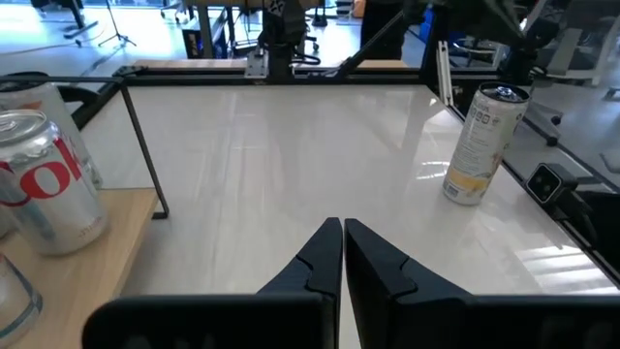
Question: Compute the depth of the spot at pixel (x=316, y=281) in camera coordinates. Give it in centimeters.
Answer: 6.3 centimeters

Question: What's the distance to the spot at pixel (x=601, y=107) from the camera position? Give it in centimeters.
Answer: 291.0 centimeters

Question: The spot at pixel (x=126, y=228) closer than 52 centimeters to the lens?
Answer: Yep

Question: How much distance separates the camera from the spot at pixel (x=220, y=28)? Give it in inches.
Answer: 85.3 inches

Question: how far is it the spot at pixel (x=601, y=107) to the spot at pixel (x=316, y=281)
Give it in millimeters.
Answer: 3986 millimeters

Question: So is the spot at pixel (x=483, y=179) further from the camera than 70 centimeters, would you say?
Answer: Nope

